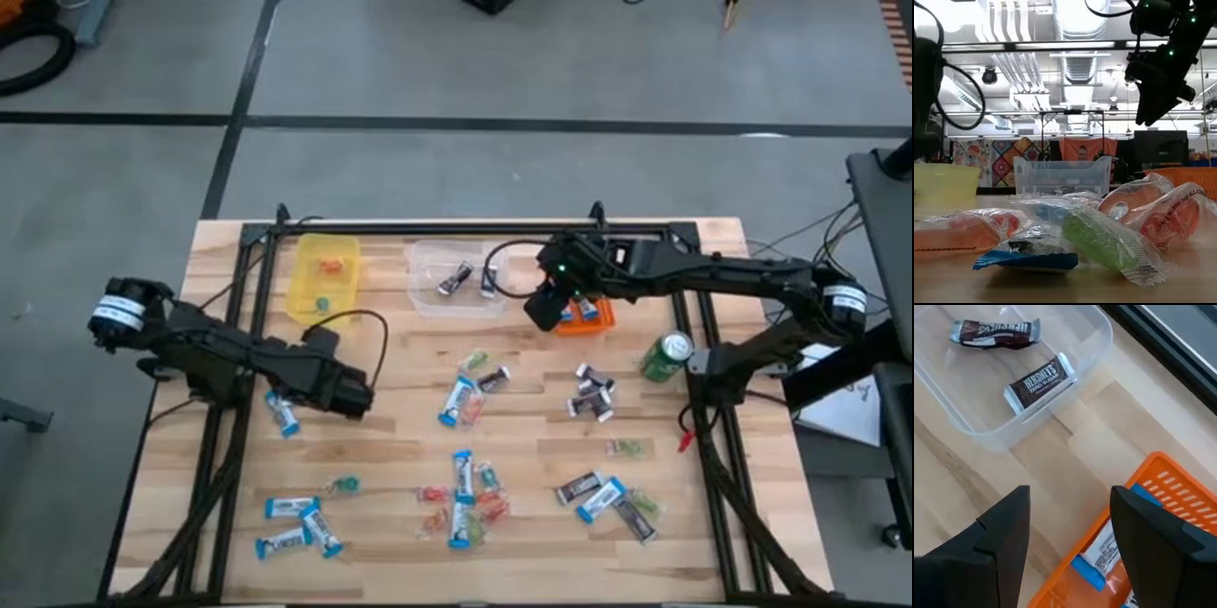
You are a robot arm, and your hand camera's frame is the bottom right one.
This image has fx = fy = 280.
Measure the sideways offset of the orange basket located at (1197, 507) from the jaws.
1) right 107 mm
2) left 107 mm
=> 1
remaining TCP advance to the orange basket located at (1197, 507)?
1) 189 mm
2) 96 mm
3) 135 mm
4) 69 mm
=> 2
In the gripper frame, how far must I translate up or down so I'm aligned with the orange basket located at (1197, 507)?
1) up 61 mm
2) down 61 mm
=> 2
